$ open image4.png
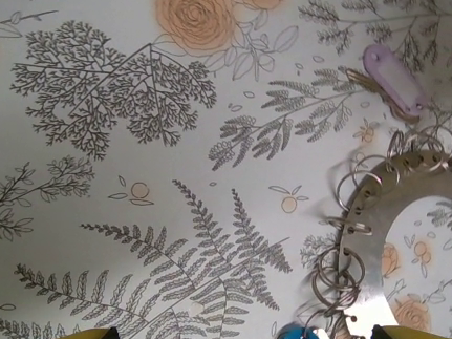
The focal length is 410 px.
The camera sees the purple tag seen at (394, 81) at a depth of 235mm.
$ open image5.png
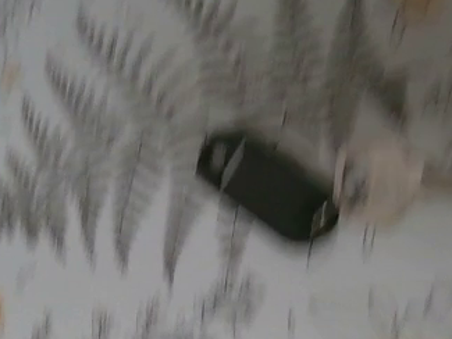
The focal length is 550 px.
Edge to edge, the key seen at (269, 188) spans 21mm.
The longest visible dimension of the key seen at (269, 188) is 48mm.
